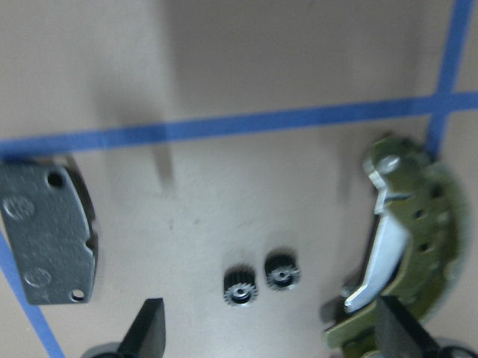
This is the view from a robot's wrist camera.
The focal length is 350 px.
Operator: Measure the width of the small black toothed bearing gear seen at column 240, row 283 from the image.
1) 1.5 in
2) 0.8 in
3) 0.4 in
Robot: 2
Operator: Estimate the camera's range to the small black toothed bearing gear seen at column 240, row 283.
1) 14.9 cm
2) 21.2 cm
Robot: 2
